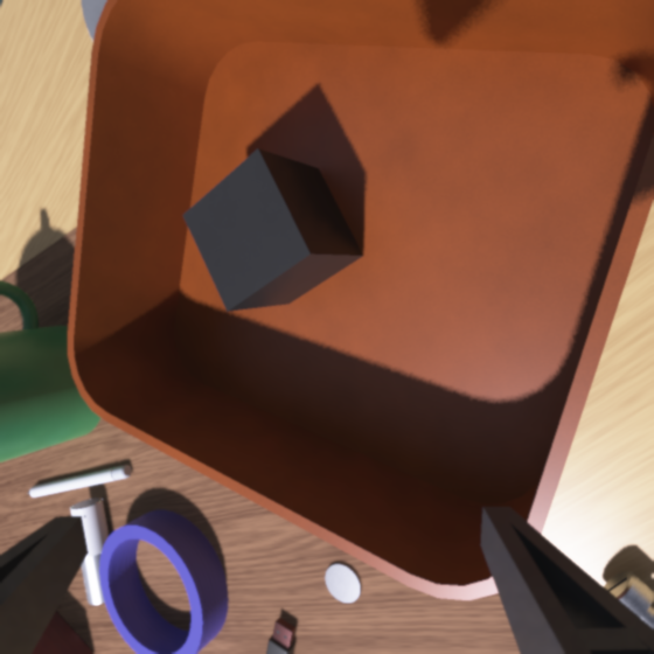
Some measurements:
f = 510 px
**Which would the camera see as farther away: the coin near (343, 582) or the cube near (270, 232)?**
the coin

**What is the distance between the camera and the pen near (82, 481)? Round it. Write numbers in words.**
thirty-eight centimetres

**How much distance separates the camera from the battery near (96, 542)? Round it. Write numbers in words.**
thirty-six centimetres

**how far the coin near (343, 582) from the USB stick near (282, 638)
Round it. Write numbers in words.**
six centimetres

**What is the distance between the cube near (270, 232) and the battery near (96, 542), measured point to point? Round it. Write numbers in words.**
twenty-eight centimetres

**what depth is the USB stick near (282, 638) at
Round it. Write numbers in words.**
thirty centimetres

